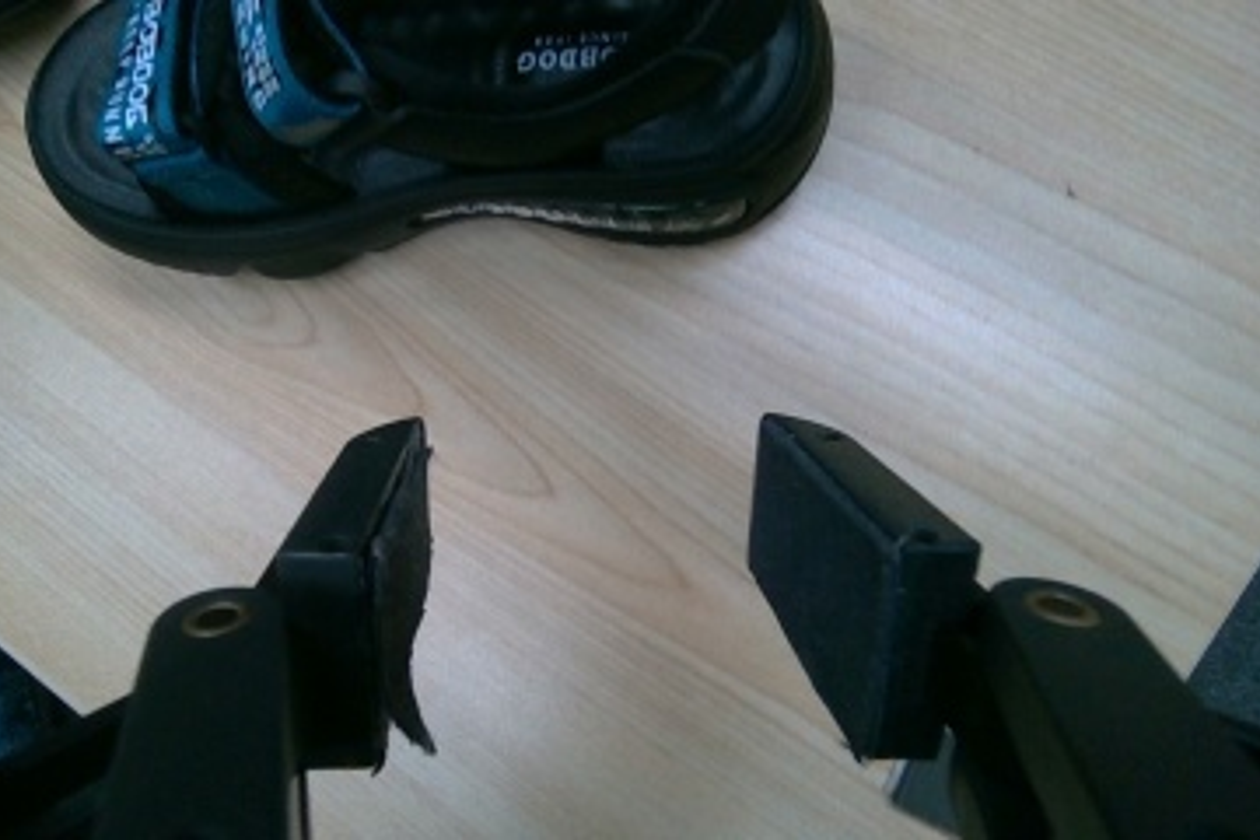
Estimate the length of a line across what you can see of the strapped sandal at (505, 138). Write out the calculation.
Real size ≈ 18.4 cm
Opposite edges: (29, 138), (820, 138)
Size in pixels = 820 - 29 = 791 px
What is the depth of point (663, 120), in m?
0.164
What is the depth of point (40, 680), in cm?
20.3
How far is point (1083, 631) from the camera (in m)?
0.063
